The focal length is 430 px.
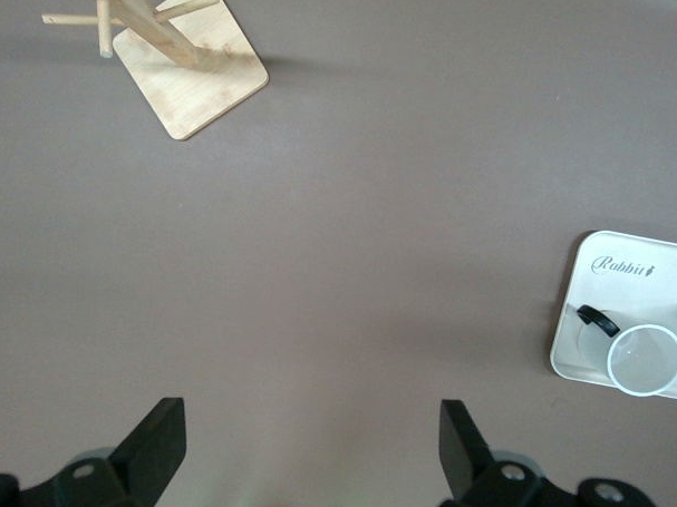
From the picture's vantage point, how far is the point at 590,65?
57.9 cm

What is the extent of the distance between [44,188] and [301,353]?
1.459ft

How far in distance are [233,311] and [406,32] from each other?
0.458 meters

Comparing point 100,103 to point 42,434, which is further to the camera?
point 42,434

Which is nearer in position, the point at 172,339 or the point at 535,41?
the point at 535,41

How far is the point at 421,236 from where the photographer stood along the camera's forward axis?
61.5 cm

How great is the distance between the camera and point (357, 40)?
58.5cm

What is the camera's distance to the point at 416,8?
0.578 m

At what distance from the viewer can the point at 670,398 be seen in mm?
632

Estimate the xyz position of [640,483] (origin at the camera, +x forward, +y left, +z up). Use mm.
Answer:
(649, -462, -351)

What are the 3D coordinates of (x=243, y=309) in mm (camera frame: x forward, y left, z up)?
(636, 139, -82)

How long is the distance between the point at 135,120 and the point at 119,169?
0.239ft

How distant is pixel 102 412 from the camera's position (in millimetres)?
663

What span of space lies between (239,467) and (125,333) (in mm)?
271

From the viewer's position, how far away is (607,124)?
588mm

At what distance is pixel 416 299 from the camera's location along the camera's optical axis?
0.626 meters

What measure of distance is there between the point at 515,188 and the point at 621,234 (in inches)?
6.43

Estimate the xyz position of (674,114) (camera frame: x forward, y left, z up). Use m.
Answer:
(0.583, -0.455, 0.189)

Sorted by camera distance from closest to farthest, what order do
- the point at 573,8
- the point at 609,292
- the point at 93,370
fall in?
the point at 573,8 < the point at 609,292 < the point at 93,370

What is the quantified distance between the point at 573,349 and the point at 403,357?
249 millimetres

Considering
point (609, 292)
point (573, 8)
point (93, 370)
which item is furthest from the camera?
point (93, 370)

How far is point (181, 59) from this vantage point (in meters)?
0.562
